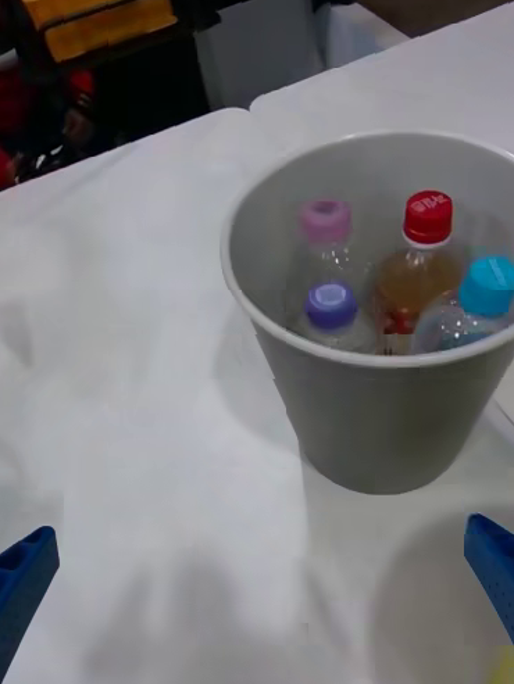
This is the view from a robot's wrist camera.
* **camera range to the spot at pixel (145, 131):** 142.0 cm
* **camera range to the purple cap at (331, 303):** 33.3 cm
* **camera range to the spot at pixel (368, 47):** 217.4 cm
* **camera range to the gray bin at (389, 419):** 33.2 cm
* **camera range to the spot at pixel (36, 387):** 59.6 cm
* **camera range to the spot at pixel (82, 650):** 41.7 cm
